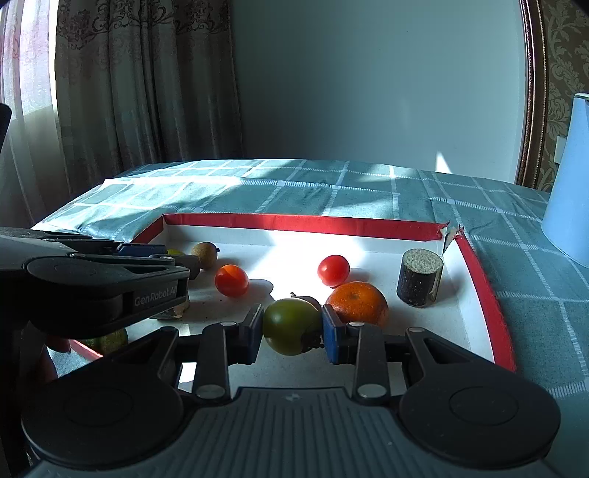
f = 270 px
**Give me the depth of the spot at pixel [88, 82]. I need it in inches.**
Roughly 24.9 in.

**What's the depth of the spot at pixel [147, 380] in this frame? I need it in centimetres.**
Roughly 5.5 cm.

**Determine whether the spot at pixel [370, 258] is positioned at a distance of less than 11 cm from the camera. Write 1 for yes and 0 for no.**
0

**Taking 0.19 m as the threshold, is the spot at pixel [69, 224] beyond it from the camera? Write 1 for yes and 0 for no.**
1

